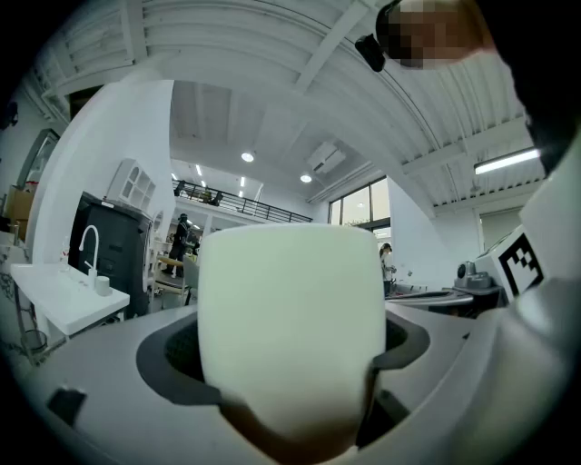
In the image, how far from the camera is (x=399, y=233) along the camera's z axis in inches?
125.68

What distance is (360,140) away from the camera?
4.334ft

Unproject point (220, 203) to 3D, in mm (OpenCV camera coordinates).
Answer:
(-3457, -1468, 6021)

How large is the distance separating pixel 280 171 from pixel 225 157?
2751 mm

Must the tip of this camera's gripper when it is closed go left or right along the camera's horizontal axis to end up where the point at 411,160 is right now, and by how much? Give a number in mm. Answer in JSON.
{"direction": "right", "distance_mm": 1763}

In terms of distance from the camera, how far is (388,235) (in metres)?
3.874

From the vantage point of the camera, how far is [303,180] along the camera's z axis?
6047mm

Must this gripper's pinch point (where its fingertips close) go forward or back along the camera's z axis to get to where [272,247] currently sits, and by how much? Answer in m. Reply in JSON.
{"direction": "back", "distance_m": 0.056}

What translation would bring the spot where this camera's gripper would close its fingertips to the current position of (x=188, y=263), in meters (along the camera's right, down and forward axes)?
(-0.918, 0.201, 0.909)

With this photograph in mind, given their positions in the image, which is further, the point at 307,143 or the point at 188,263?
the point at 307,143

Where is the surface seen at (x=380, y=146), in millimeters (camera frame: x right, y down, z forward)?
(1123, -1128, 1407)

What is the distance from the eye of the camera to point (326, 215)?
6.610m

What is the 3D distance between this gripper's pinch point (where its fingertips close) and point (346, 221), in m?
6.050

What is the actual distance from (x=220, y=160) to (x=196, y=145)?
4.520ft

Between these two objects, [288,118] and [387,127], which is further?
[288,118]

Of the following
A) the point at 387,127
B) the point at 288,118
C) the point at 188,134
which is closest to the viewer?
the point at 387,127

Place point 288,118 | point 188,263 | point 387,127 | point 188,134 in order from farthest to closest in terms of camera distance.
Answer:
point 188,134 > point 288,118 > point 387,127 > point 188,263

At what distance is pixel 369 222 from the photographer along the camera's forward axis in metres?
4.588

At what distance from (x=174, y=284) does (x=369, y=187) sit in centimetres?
609.9

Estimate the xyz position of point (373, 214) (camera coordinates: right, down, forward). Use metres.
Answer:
(2.884, -0.714, 4.493)

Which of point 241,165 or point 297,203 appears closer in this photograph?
point 241,165

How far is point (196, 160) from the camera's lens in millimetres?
5307

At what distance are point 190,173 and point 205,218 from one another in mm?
2783

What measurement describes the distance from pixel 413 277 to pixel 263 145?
272.18 inches

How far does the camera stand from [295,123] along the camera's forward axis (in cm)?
416.2

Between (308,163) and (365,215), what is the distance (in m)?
3.115

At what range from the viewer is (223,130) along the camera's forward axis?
4575 millimetres
